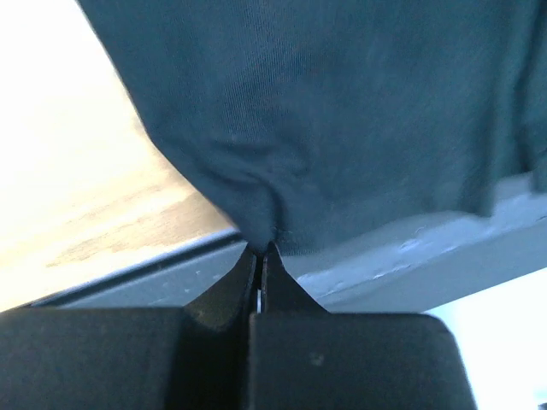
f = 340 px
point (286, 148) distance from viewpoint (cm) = 14
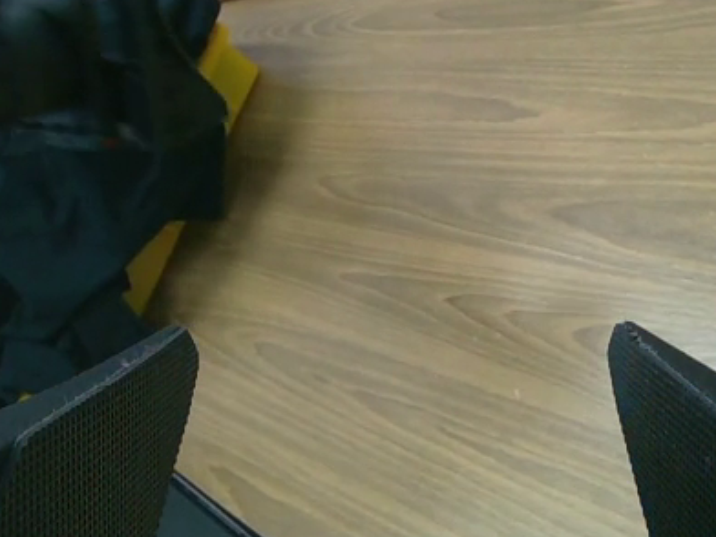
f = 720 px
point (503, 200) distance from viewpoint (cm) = 44
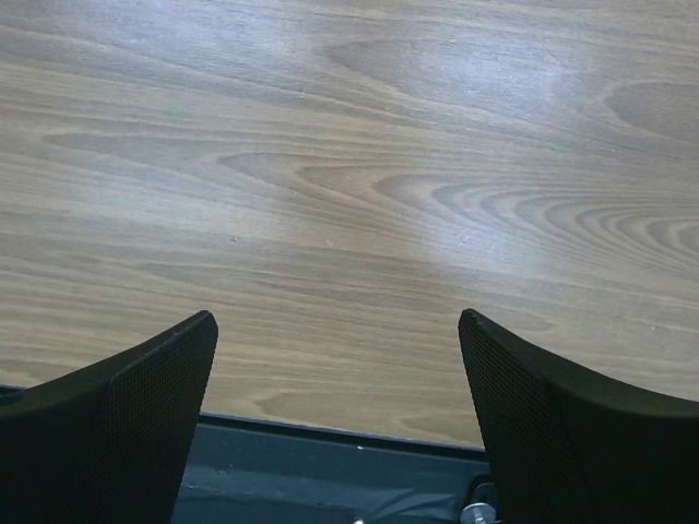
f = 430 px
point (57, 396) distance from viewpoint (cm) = 8
